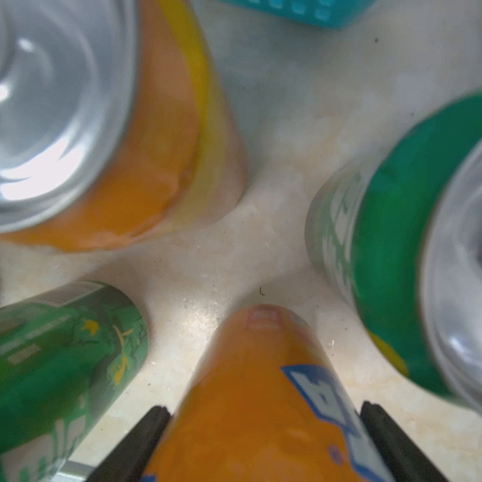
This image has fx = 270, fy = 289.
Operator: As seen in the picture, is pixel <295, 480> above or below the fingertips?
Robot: below
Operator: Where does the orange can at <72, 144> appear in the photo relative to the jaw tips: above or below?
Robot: above
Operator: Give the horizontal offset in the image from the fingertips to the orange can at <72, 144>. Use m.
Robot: left: 0.029
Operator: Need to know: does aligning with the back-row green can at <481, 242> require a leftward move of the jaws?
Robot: no
